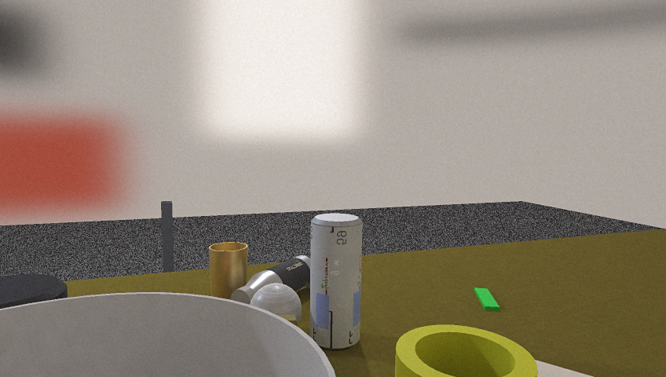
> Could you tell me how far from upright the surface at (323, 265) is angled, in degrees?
0
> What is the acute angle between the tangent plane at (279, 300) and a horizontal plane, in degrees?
48
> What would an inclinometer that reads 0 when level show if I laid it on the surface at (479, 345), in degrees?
90
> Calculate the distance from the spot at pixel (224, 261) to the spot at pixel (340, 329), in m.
0.18
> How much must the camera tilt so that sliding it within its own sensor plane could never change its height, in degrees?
83
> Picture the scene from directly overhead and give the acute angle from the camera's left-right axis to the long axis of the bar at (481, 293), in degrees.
83
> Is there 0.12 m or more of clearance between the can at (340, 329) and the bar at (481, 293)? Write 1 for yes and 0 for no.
1
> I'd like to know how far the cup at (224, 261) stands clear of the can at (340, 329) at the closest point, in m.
0.12
